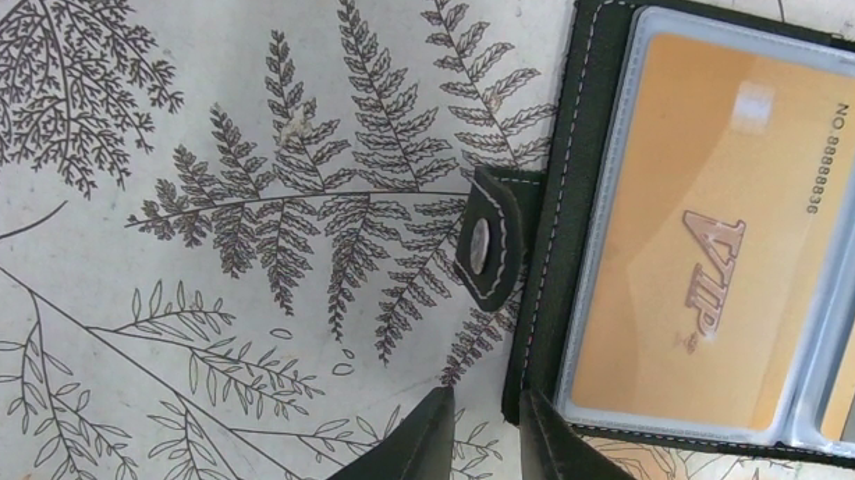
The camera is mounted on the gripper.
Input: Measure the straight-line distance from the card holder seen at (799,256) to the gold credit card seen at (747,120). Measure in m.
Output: Close to 0.035 m.
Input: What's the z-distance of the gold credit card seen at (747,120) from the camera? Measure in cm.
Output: About 13.2 cm from the camera.
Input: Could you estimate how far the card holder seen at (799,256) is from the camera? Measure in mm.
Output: It's 141 mm away.
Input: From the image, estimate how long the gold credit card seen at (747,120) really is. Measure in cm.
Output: I'd say 8.5 cm.
